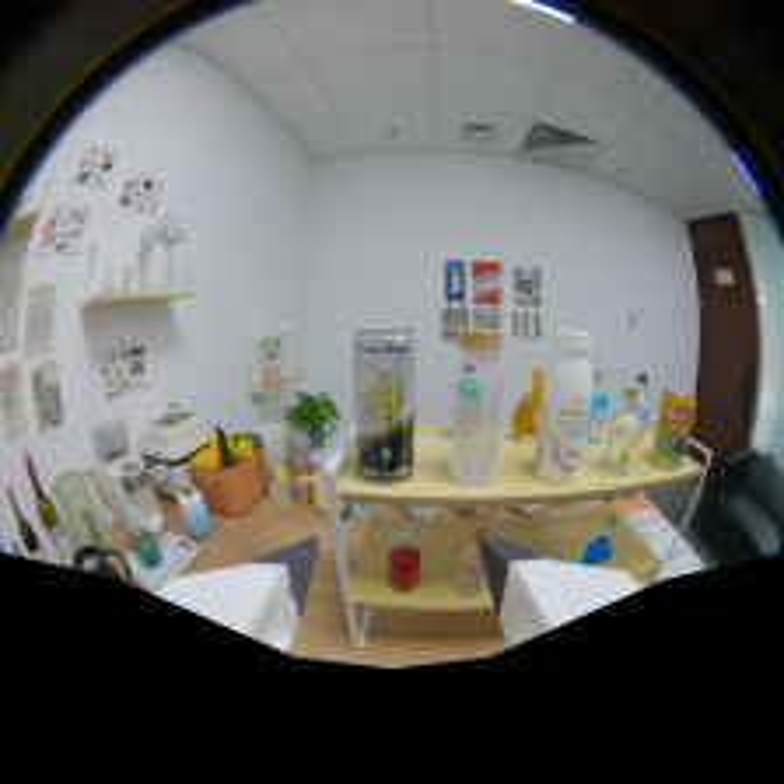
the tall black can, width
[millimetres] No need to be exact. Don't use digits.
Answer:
fifty-two millimetres
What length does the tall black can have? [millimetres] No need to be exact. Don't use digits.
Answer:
one hundred thirty-two millimetres
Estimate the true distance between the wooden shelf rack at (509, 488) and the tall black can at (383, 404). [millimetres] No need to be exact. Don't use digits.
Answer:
one hundred forty-four millimetres
